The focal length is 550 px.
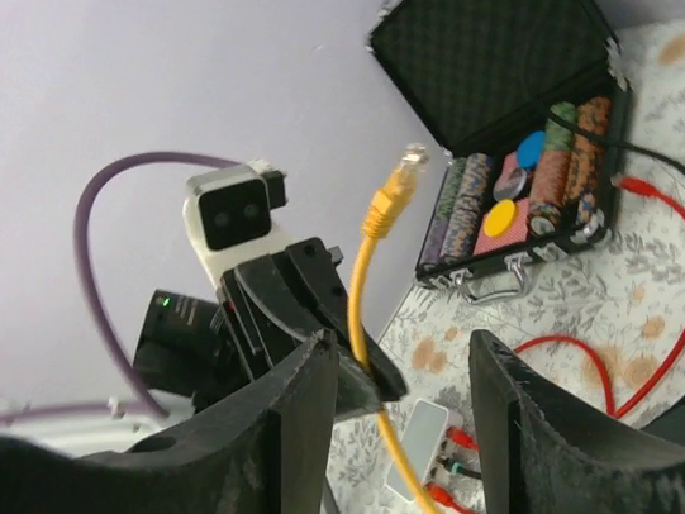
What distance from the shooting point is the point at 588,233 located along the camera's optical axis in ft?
1.60

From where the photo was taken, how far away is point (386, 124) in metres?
0.82

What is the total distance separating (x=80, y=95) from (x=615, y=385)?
692 mm

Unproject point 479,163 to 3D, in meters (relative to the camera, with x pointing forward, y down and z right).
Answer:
(0.720, -0.124, 0.184)

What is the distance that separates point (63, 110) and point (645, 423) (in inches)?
28.63

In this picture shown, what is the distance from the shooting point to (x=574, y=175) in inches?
21.03

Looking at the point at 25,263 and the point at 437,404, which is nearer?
the point at 437,404

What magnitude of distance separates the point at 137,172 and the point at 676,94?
2.140 feet

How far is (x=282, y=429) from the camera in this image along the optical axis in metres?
0.09

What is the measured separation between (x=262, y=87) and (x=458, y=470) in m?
0.55

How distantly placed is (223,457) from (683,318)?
436mm

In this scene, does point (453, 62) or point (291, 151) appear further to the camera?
point (291, 151)

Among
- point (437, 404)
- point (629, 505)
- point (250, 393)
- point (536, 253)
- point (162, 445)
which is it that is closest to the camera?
point (629, 505)

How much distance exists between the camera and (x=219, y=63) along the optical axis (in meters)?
0.75

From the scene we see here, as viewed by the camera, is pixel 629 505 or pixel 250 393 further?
pixel 250 393

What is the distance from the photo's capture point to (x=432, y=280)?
0.69m

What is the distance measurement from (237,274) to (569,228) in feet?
1.13

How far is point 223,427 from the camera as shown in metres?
0.08

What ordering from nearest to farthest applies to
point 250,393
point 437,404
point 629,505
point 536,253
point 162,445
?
point 629,505
point 162,445
point 250,393
point 536,253
point 437,404

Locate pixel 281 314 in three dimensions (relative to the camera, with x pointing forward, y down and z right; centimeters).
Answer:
(29.5, 3.1, -3.1)

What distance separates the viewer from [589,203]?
19.67 inches

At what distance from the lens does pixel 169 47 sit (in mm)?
732

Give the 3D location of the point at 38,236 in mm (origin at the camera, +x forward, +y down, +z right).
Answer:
(750, -26, -387)
